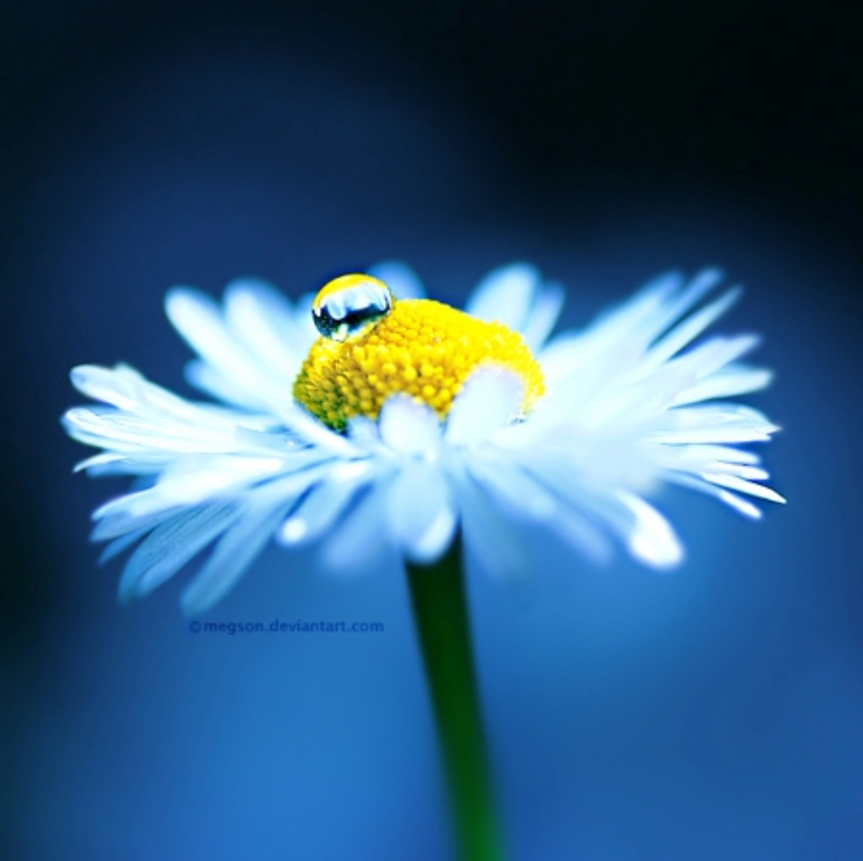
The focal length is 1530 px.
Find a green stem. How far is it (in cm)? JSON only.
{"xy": [457, 700], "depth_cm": 4.9}
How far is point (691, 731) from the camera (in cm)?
7.8
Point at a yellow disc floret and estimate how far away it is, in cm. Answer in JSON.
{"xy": [409, 363], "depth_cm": 5.4}
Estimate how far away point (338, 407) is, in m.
0.055
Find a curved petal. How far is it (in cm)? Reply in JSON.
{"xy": [420, 512], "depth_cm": 4.4}
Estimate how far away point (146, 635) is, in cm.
7.8
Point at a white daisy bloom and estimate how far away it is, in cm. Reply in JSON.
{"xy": [420, 442], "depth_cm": 4.7}
